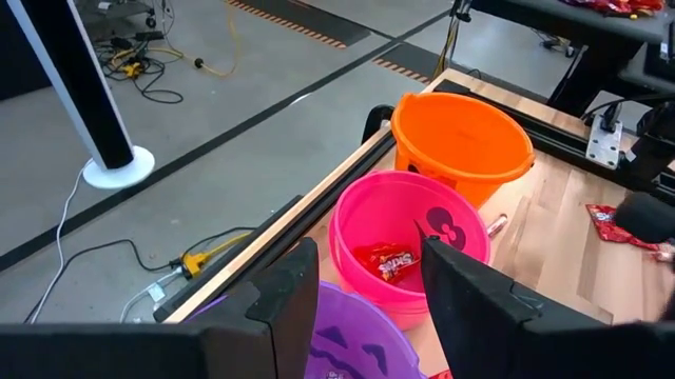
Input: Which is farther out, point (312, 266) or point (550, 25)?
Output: point (550, 25)
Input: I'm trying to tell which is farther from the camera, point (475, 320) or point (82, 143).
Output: point (82, 143)
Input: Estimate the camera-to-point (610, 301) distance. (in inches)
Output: 16.4
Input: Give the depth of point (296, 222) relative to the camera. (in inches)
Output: 17.0
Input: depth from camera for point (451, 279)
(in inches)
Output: 3.2
